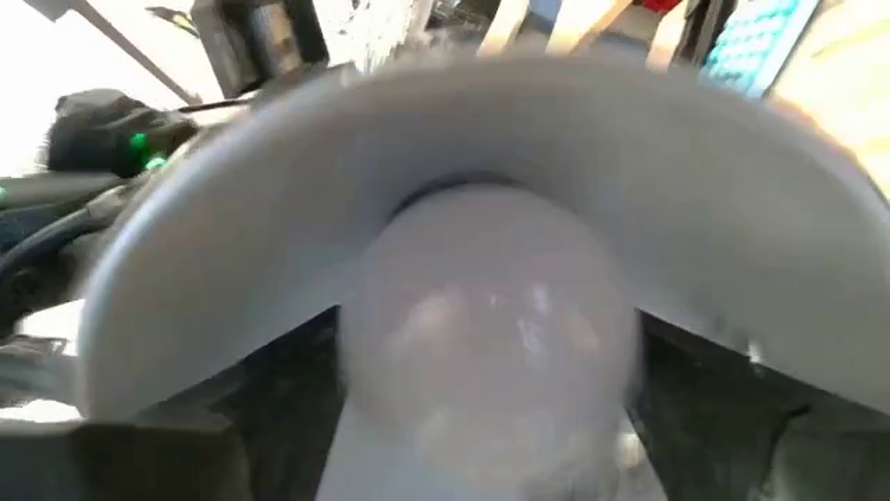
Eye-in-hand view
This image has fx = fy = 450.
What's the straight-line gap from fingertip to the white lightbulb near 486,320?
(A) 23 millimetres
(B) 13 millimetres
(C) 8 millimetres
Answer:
A
